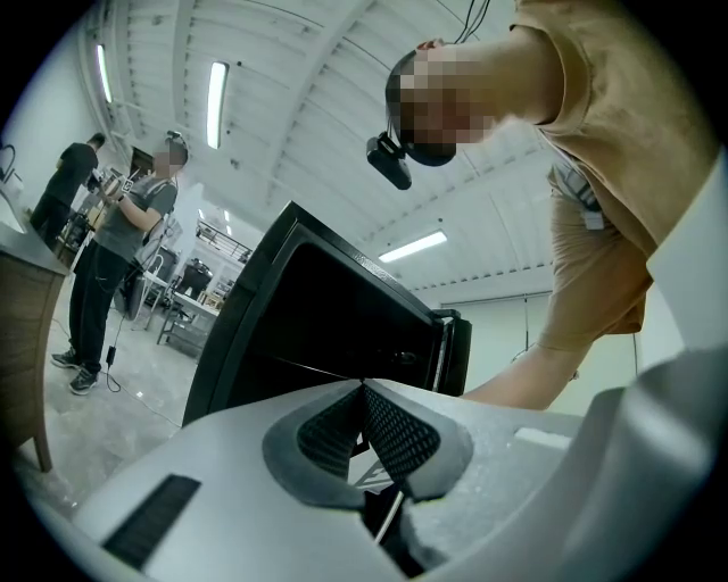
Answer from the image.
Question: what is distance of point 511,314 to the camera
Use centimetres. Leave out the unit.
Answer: 252.0

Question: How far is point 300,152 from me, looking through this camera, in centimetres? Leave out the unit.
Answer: 176.1

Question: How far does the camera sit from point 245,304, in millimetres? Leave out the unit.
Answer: 139

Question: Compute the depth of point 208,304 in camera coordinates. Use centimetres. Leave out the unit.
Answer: 220.9

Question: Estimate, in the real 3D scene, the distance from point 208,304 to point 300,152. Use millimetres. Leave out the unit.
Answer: 2632

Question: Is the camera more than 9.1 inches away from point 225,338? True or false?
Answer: False.

